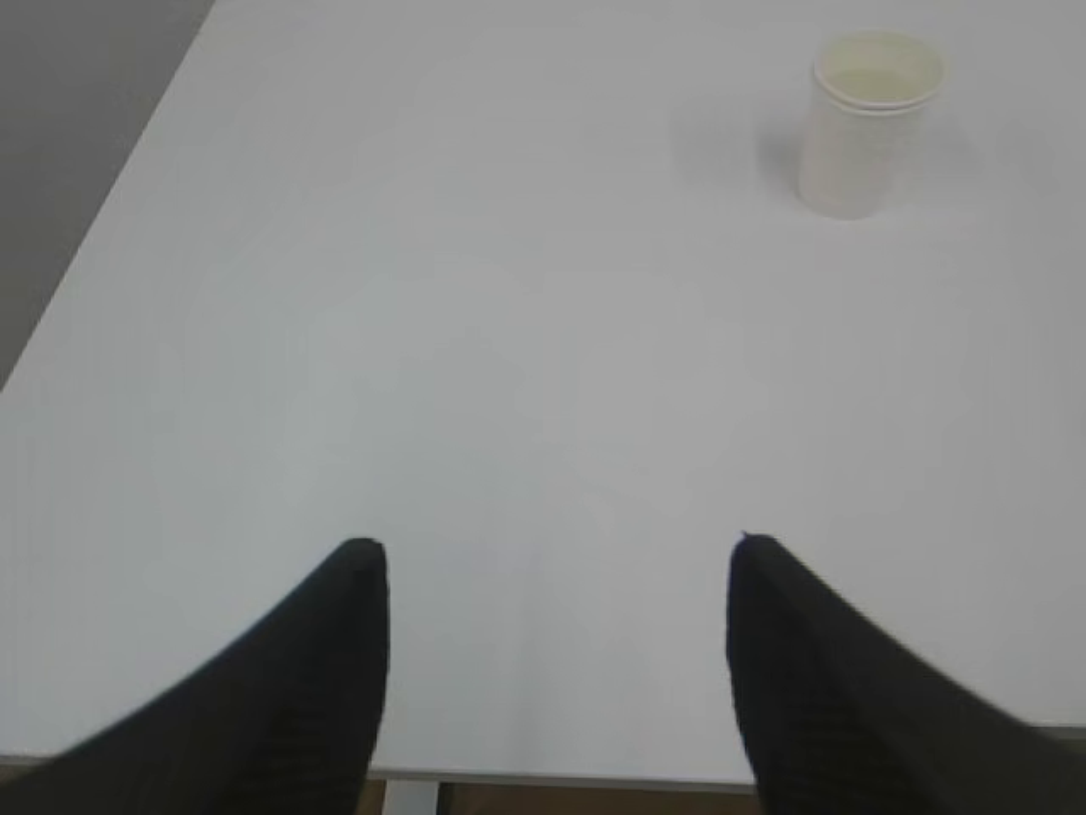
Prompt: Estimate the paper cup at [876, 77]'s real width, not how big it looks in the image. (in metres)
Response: around 0.056 metres

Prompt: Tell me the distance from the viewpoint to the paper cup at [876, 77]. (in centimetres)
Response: around 47.3 centimetres

